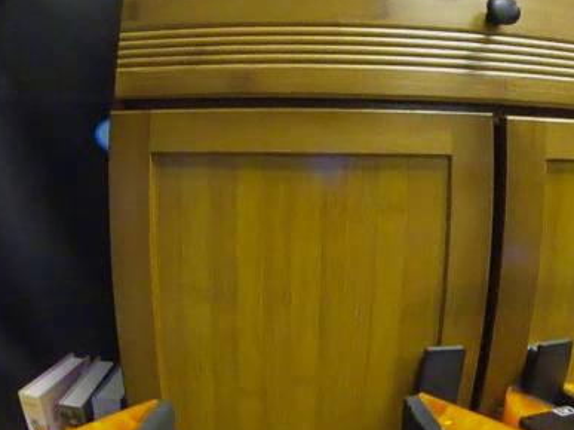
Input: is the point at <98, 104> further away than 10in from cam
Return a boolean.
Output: true
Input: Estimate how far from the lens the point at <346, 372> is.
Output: From where the picture was taken, the point at <346, 372> is about 0.352m away.
